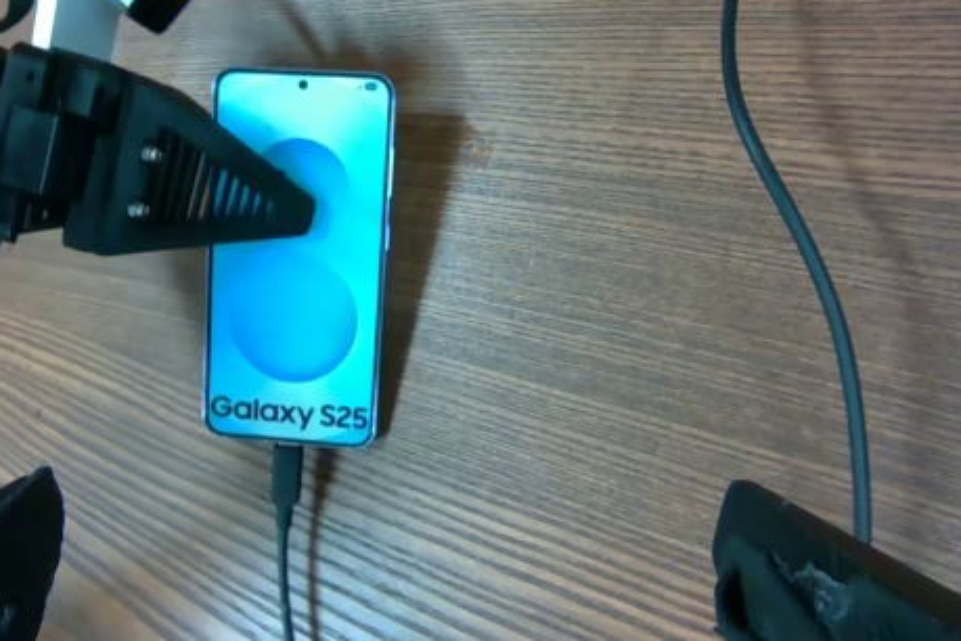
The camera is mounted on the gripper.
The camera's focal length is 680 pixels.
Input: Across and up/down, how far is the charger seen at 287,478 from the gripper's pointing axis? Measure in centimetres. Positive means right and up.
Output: -4.3, -12.6
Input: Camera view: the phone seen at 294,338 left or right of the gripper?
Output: left
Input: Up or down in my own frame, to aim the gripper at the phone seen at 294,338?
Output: down
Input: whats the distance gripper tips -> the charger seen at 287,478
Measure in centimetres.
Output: 19.7
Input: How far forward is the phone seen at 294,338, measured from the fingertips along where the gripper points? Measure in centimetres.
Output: 15.5
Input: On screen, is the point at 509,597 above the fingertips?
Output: no
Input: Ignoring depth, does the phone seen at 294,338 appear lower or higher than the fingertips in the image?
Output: higher
